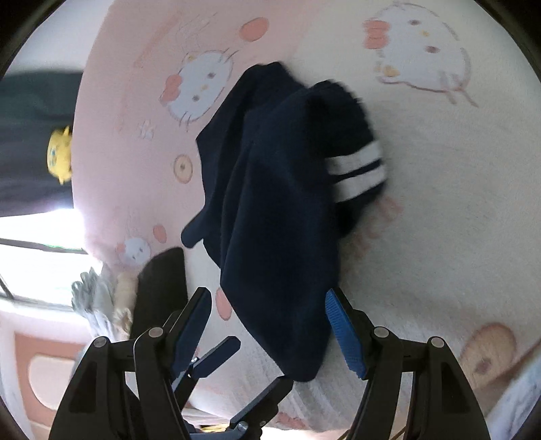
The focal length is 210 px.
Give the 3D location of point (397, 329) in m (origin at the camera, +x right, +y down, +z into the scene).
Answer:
(0.083, 0.062, 0.106)

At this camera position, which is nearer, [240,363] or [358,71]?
[358,71]

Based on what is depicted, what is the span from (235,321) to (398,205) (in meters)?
0.25

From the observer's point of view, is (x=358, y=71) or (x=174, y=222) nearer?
(x=358, y=71)

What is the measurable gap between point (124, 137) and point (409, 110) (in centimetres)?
58.4

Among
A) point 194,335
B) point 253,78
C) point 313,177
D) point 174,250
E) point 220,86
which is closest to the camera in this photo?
point 194,335

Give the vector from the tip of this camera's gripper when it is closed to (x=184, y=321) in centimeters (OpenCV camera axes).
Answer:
(-3.9, 0.3, -4.8)

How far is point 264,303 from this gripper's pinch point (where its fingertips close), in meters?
0.04

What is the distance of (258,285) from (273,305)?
0.067 feet

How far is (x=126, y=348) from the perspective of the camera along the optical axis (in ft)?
0.21

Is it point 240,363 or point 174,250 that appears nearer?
point 240,363

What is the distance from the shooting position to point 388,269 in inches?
4.72

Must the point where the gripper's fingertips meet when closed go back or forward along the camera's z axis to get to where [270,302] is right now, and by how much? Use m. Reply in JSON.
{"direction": "forward", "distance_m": 0.031}

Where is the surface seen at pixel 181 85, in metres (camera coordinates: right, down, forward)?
(-0.190, -0.319, 0.346)

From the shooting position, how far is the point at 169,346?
68 mm

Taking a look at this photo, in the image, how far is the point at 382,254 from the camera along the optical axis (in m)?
0.12

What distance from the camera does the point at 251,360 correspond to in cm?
23.5

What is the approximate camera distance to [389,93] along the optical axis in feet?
0.38

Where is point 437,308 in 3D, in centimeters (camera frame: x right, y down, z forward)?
(9.9, 4.5, 8.8)

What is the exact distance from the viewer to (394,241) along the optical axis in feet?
0.39

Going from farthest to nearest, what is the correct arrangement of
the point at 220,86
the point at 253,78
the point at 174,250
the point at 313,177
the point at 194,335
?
1. the point at 174,250
2. the point at 220,86
3. the point at 253,78
4. the point at 313,177
5. the point at 194,335

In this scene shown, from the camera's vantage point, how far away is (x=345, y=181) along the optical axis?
0.13m

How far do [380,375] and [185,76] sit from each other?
0.53m

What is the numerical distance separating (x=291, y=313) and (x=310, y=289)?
0.03 m

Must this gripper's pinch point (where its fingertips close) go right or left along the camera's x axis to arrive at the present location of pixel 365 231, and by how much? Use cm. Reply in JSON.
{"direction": "right", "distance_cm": 6.7}

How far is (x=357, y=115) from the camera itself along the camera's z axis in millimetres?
112

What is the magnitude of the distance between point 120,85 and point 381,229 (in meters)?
0.60
